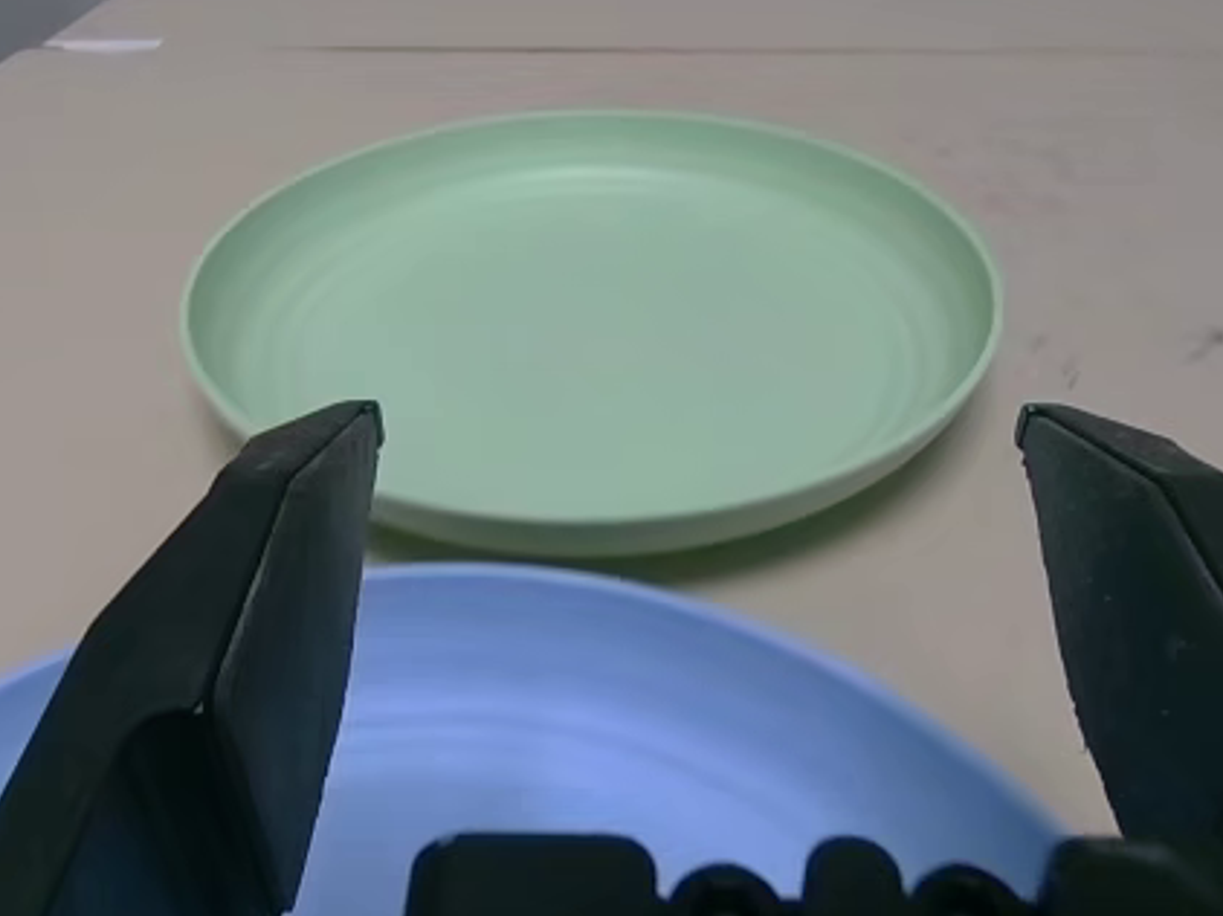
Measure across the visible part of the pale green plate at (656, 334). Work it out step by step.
Real size ≈ 17.7 cm
Edges: (184, 334), (998, 334)
Size in the image = 998 - 184 = 814 px
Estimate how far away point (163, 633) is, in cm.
8.1
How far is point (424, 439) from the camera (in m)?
0.246
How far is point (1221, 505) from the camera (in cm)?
9.7
